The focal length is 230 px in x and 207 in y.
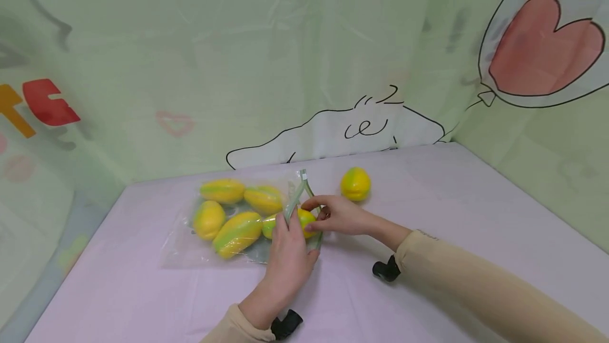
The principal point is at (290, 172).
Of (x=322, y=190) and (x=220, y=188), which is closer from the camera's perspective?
(x=220, y=188)

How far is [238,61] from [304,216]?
14.33 inches

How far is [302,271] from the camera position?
32.7cm

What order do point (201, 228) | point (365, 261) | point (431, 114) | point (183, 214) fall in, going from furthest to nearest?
point (431, 114)
point (183, 214)
point (201, 228)
point (365, 261)

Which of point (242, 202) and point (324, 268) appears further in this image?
point (242, 202)

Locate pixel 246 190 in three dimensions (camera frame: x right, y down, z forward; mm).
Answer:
(-103, 47, 532)

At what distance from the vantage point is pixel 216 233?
45.6cm

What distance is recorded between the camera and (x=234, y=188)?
1.763 feet

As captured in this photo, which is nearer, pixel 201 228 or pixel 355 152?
pixel 201 228

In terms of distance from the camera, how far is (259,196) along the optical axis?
1.677ft

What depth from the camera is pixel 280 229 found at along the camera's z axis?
0.370 metres

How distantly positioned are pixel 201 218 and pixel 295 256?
238 millimetres

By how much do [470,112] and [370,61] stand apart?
392 mm

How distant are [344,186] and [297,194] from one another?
13.6cm

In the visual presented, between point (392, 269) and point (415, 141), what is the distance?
0.482m

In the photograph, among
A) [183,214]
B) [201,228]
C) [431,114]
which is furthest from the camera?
[431,114]

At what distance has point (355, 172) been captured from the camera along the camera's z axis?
532mm

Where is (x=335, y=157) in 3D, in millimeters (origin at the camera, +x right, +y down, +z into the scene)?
(136, -49, 694)

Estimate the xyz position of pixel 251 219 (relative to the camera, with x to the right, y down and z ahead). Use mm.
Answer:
(-80, 105, 463)

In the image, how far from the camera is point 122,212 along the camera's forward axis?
57.7 cm

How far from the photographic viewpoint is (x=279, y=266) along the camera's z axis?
322 mm

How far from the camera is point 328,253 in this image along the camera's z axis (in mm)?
440

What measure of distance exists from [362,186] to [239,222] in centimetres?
27.7
